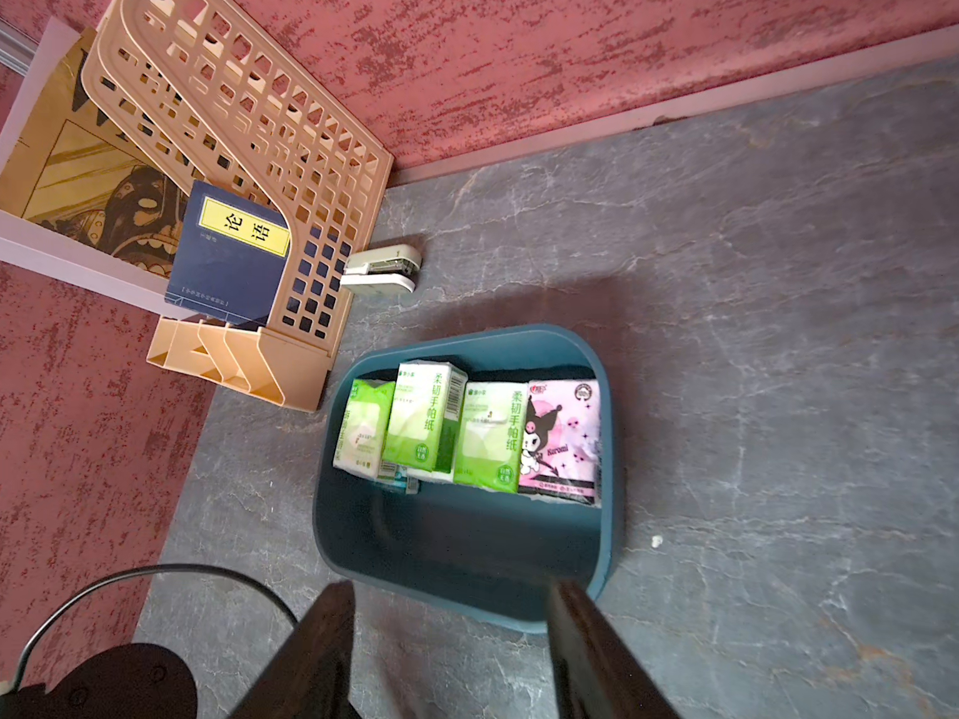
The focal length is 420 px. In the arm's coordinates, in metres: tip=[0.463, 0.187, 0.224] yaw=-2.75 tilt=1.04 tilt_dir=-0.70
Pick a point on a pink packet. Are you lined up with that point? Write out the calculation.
Pink packet: pixel (558, 459)
Going straight down, the gripper lands at: (663, 581)
Gap right in the image ≈ -0.041 m
Gap up in the image ≈ 0.065 m
Image right, in the arm's axes = (cos(yaw), sin(yaw)) = (cos(-2.75), sin(-2.75)) = (-0.924, -0.382)
Image up, in the arm's axes = (-sin(yaw), cos(yaw)) = (0.382, -0.924)
Move = gap right × image right + gap up × image up = -0.041 × (-0.924, -0.382) + 0.065 × (0.382, -0.924) = (0.063, -0.044) m
Goal = tip + move = (0.463, 0.187) + (0.063, -0.044) = (0.526, 0.143) m
Length of the move = √(0.063² + (-0.044)²) = 0.077 m
Lined up (within 0.02 m)? 0.077 ≥ 0.02, so no
